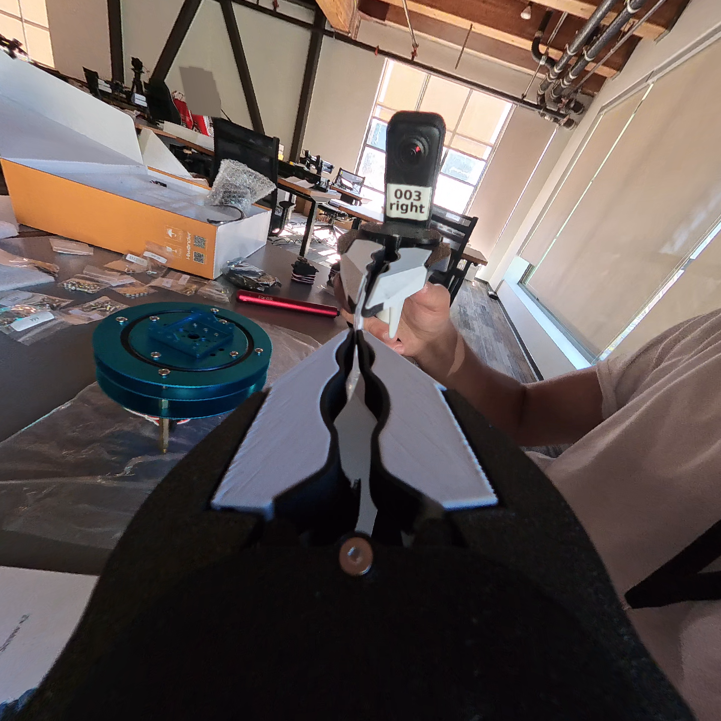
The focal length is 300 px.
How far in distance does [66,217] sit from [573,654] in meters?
0.666

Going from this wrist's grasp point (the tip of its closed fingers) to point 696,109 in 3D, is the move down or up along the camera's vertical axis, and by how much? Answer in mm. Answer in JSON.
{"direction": "up", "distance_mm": 1840}

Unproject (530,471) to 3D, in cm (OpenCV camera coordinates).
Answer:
(4.0, 2.6, 7.1)

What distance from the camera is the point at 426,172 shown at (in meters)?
0.245

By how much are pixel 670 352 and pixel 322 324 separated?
0.419 m

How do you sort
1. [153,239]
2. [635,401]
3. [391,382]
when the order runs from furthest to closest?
[153,239] > [635,401] > [391,382]

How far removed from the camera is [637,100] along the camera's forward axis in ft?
10.632

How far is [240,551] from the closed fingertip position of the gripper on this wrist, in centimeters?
11.1

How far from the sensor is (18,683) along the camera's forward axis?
0.127 m

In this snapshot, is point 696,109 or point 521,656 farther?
point 696,109

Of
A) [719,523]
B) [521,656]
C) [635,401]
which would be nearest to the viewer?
[521,656]

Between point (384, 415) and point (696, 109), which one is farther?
point (696, 109)

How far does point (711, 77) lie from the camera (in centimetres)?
221.1

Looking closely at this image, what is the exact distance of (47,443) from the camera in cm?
20.9

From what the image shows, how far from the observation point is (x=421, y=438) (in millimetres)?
79

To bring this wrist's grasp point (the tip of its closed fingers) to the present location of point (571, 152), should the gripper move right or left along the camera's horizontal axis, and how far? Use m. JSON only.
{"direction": "right", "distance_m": 3.103}

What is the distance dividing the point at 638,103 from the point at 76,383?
200.94 inches

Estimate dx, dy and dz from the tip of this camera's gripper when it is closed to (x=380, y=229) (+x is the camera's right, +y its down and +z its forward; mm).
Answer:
(17, -98, 106)

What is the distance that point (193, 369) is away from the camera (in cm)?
20.9

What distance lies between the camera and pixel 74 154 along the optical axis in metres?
0.540

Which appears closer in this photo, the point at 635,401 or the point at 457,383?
the point at 635,401

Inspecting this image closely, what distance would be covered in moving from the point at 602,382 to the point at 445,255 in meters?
0.263

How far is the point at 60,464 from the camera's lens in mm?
201

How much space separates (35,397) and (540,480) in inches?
13.18

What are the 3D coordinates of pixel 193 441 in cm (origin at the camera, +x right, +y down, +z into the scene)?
(-13.5, 6.6, 24.6)

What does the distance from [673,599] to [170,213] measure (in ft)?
2.139

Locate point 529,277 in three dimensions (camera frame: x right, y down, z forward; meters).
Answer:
(2.580, -1.271, 4.623)
